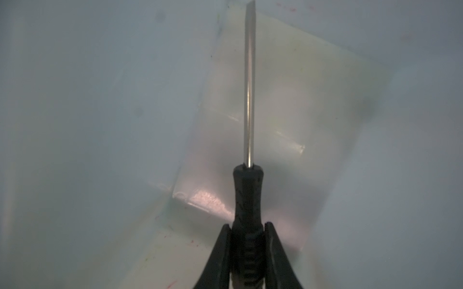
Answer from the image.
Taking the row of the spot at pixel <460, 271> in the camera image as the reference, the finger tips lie above it.
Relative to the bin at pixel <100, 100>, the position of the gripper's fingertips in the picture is lower.
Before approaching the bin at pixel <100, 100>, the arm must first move 9.3 centimeters left and 6.1 centimeters up.
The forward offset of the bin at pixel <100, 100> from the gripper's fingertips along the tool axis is 4.8 centimeters.
